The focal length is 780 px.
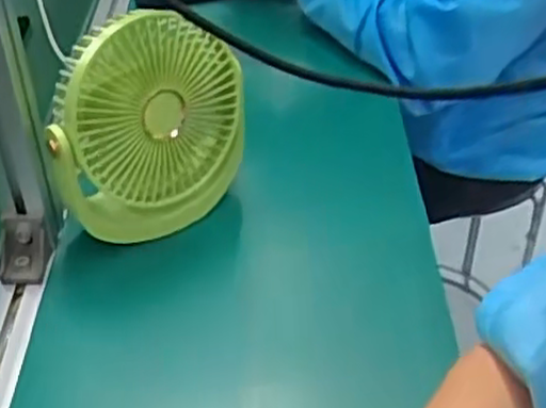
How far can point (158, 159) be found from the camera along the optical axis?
0.636m

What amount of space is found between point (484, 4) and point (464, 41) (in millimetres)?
38

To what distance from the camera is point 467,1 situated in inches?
31.51

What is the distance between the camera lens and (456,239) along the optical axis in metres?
1.582

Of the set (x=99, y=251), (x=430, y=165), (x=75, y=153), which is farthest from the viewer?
(x=430, y=165)

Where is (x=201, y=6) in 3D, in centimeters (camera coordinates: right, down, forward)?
(-9.2, -24.5, 98.3)

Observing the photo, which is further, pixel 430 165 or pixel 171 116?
pixel 430 165

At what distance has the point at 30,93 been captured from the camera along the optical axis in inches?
22.14

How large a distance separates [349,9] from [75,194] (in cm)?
40.2

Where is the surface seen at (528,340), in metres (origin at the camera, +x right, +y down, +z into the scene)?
(0.116, 0.064, 0.385)

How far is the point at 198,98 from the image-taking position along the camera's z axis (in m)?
0.619

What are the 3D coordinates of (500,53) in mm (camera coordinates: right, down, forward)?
(227, -153, 858)

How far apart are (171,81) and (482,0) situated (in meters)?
0.366

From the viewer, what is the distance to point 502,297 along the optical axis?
43.0cm

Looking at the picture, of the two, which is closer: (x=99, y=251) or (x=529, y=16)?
(x=99, y=251)

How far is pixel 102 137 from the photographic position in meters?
0.583

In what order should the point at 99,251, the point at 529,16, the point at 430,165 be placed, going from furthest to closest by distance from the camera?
the point at 430,165 → the point at 529,16 → the point at 99,251

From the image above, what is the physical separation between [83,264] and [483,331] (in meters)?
0.323

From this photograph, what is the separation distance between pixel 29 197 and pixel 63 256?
58mm

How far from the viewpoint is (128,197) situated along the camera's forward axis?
2.036 ft

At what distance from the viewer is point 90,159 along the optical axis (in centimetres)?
57.0

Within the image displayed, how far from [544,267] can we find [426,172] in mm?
563
